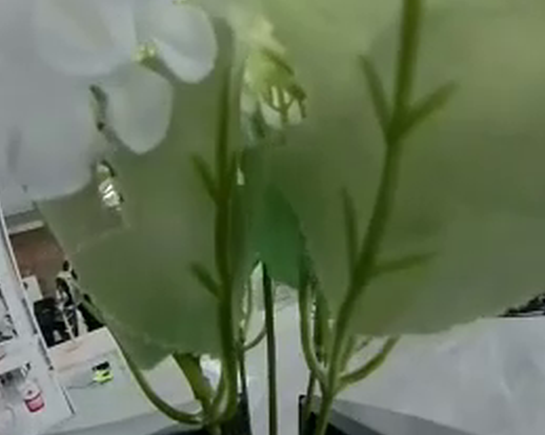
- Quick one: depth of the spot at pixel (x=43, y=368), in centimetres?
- Maybe 107.1 cm.
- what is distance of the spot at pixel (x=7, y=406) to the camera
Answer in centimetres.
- Depth: 97.1 cm.
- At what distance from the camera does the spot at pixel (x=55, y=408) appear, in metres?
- The camera is 1.109 m from the spot at pixel (x=55, y=408).
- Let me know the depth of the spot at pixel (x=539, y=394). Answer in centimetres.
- Around 21.2 cm.
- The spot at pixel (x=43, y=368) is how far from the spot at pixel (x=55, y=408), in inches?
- Best guess: 8.8 in.
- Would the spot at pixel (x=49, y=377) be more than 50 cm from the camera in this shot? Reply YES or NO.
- YES
